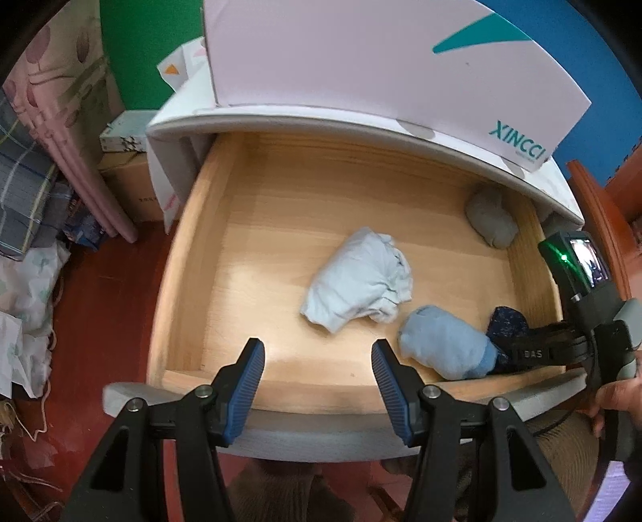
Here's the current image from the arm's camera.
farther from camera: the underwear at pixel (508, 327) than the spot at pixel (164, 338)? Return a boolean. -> true
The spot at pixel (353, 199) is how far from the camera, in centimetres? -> 30.2
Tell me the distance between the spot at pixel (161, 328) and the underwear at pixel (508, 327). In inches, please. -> 14.5
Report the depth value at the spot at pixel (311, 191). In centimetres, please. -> 30.0
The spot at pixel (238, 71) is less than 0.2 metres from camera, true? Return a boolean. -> true
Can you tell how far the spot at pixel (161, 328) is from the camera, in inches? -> 6.0
